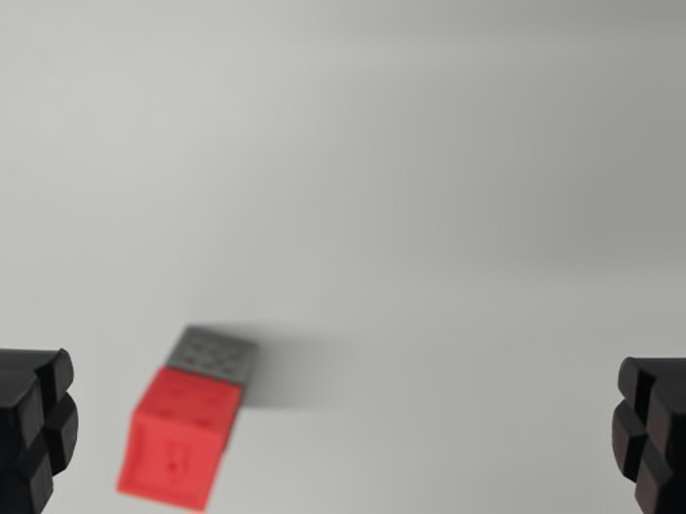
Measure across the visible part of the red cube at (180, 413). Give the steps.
Real size ≈ 5.7 cm
Edge pixels: (140, 400), (232, 432)
Size in pixels = sqrt((232 - 140)^2 + (432 - 400)^2) = 97 px
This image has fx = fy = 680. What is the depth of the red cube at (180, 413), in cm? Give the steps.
Depth = focal length * real size / size in pixels = 680 * 5.7 / 97 = 40.0 cm
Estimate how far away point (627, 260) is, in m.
0.474
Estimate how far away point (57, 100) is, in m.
0.454
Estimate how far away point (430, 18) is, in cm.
43.6
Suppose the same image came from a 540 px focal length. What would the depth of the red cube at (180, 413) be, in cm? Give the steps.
Depth = focal length * real size / size in pixels = 540 * 5.7 / 97 = 31.7 cm
